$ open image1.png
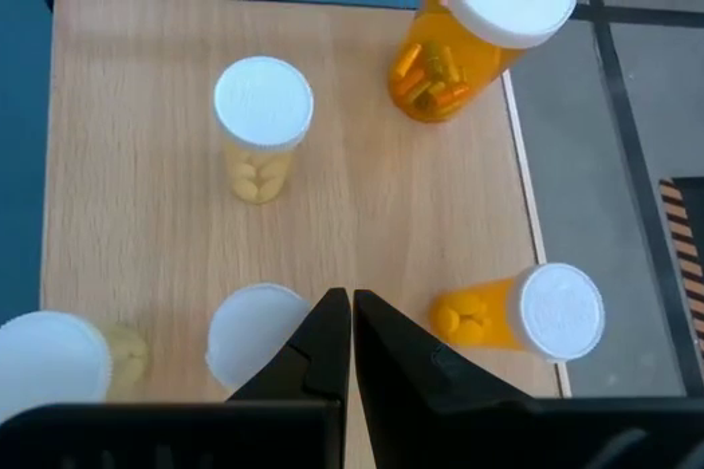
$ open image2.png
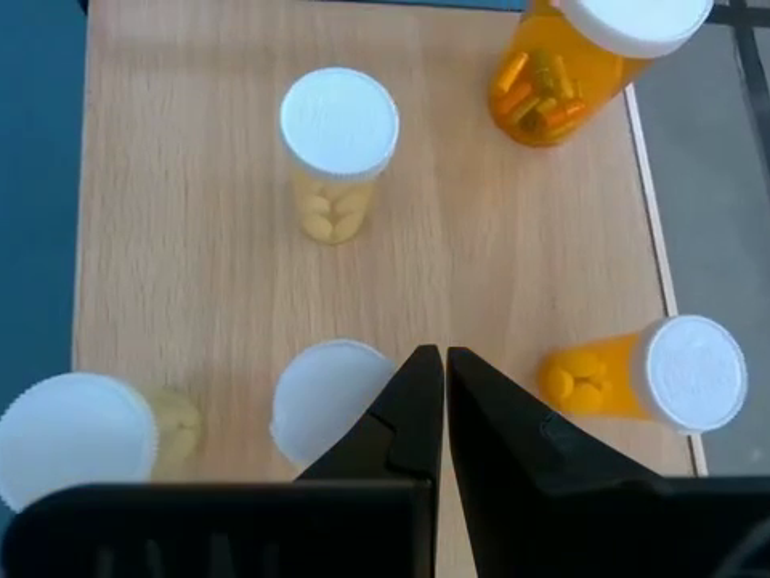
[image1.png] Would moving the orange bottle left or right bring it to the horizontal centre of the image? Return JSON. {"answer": "left"}
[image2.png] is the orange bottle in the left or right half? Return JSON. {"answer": "right"}
